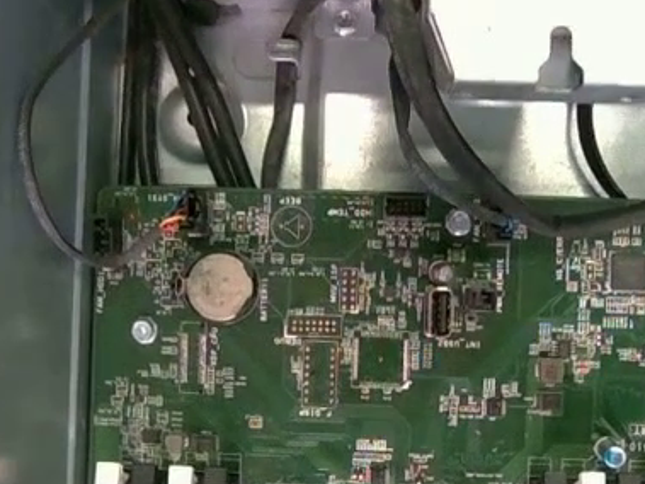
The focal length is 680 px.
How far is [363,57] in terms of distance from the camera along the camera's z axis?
0.223 meters

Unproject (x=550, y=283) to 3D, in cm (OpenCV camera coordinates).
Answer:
(6.9, 1.3, 20.0)

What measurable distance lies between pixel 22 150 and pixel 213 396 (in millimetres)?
87

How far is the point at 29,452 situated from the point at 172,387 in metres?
0.043

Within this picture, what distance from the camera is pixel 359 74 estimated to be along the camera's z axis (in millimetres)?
223

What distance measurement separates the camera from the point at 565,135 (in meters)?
0.216

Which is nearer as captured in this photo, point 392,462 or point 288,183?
point 392,462

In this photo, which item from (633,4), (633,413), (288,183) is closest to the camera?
(633,4)

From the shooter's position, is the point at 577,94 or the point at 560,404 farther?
the point at 560,404

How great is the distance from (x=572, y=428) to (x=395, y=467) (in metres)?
0.054

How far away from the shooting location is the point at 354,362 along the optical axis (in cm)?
20.2

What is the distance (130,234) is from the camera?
0.686ft

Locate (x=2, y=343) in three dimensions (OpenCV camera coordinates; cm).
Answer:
(-7.7, 2.5, 16.6)

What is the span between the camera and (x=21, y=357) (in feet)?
0.573

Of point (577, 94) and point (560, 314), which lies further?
point (560, 314)

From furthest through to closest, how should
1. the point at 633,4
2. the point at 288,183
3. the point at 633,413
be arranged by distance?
the point at 288,183, the point at 633,413, the point at 633,4

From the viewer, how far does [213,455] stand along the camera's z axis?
0.667ft

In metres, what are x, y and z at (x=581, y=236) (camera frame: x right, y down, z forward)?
(0.074, -0.002, 0.189)

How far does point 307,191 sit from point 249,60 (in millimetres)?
54

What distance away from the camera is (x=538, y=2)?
123 millimetres

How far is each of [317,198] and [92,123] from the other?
0.237ft

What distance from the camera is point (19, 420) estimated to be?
0.174 m

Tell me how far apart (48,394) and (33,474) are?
0.022 meters
